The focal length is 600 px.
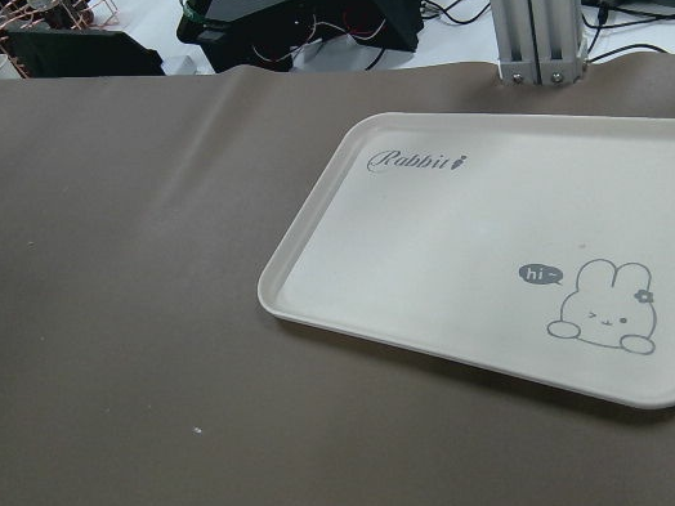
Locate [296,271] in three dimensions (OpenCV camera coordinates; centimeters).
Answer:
(-3.2, 1.4, 47.4)

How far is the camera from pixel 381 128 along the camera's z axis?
0.55m

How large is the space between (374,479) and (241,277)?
0.21 metres

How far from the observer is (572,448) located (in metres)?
0.32

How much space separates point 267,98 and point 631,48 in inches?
15.95

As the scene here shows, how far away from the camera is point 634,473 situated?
0.990ft

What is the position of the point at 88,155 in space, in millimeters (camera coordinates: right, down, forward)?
(-300, -118, 723)

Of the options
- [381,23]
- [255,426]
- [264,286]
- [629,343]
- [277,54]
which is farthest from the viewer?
[277,54]

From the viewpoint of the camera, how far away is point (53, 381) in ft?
1.64

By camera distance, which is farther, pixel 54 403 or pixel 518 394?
pixel 54 403

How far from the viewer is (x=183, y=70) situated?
95.2cm

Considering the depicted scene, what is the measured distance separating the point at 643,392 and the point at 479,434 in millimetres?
91

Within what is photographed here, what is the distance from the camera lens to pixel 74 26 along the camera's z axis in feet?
3.85

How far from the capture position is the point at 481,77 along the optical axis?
53.8 centimetres

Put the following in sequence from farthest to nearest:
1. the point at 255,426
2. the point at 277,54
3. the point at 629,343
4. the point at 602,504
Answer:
the point at 277,54 > the point at 255,426 > the point at 629,343 > the point at 602,504

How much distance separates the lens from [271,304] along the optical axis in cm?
45.4

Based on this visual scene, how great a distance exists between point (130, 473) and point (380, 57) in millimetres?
617

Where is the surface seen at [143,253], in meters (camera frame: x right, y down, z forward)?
(-0.182, 0.000, 0.564)

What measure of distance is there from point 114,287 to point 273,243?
160mm

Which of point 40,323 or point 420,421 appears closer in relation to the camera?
point 420,421

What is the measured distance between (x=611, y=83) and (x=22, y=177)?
67.3cm

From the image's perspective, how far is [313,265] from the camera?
47.1 centimetres
